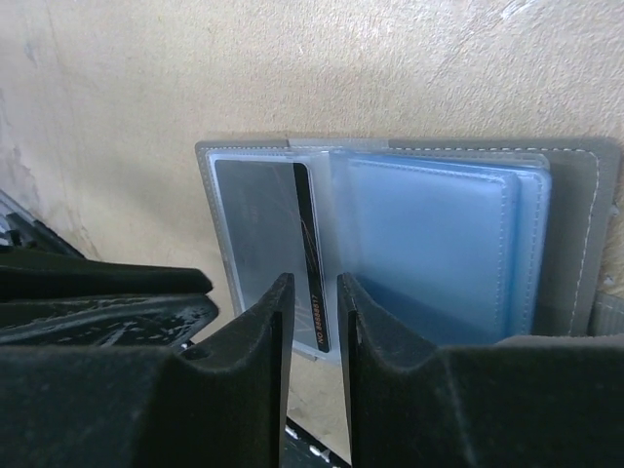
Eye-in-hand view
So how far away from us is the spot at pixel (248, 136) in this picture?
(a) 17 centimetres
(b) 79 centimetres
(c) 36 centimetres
a
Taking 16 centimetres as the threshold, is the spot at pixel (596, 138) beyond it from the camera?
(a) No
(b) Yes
a
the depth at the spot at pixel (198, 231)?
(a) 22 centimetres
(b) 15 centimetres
a
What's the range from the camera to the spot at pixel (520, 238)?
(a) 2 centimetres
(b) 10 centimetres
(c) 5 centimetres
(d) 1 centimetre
b
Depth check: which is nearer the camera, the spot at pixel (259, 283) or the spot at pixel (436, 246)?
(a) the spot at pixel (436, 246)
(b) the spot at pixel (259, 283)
a
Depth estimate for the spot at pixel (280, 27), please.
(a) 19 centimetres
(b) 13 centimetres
b
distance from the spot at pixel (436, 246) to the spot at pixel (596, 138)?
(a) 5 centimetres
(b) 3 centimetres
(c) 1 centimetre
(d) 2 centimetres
a
